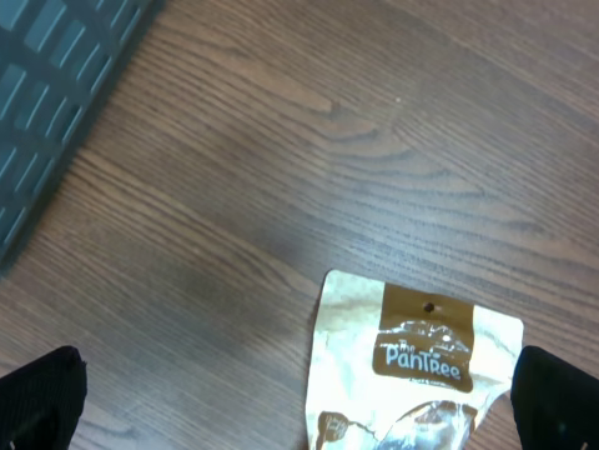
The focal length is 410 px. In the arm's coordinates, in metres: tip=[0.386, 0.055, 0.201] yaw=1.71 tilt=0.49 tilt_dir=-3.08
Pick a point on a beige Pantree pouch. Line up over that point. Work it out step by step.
Beige Pantree pouch: at (413, 358)
Going straight down, the gripper lands at: (278, 280)
Offset right in the image ≈ 0.095 m
Offset up in the image ≈ -0.051 m
Image right, in the arm's axes = (cos(yaw), sin(yaw)) = (cos(1.71), sin(1.71)) = (-0.139, 0.990)
Image up, in the arm's axes = (-sin(yaw), cos(yaw)) = (-0.990, -0.139)
Move = offset right × image right + offset up × image up = 0.095 × (-0.139, 0.990) + (-0.051) × (-0.990, -0.139) = (0.037, 0.101) m
Goal = tip + move = (0.386, 0.055) + (0.037, 0.101) = (0.423, 0.156) m
Distance to move = √(0.037² + 0.101²) = 0.108 m
Already lined up (within 0.02 m)? 0.108 ≥ 0.02, so no
